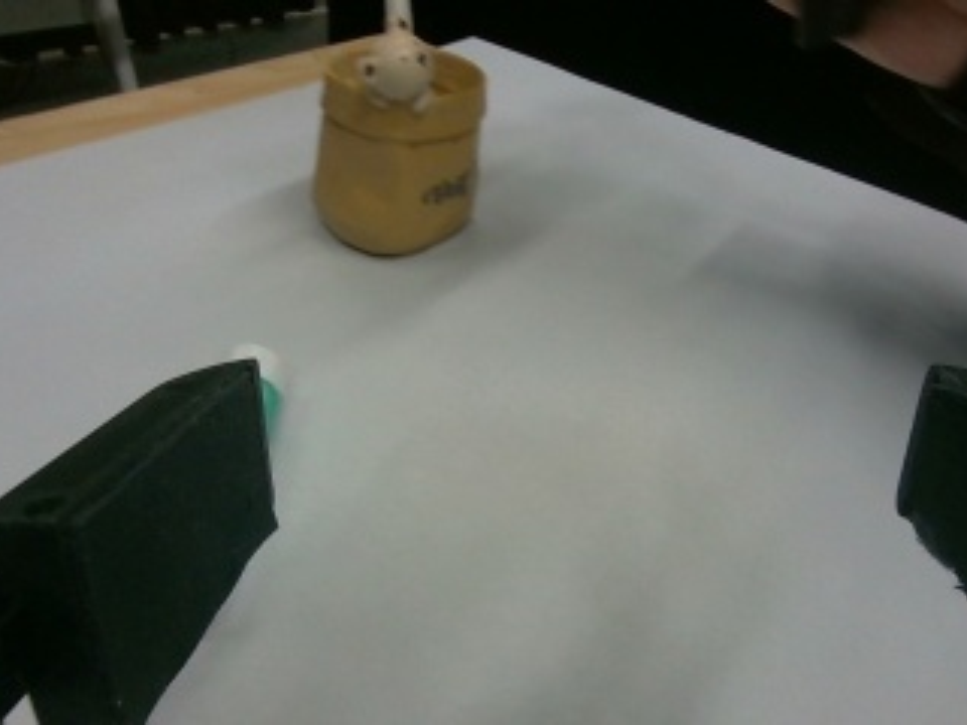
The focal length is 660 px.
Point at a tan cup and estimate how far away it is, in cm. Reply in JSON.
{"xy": [397, 176], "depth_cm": 29.3}
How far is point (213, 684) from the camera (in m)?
0.169
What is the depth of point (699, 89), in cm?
97.0
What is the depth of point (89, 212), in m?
0.317
